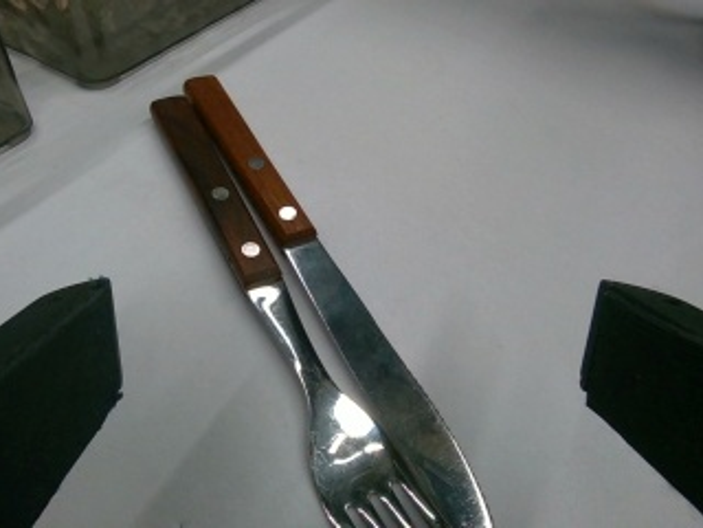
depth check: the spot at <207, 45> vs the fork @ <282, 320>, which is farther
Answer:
the spot at <207, 45>
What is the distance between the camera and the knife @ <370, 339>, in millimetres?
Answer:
139 mm
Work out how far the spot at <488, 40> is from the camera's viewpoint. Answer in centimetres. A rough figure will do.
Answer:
29 cm
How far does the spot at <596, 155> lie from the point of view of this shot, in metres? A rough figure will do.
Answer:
0.23 m
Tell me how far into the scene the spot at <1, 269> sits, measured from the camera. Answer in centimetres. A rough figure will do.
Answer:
14 cm
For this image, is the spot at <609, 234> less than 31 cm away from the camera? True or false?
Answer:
true
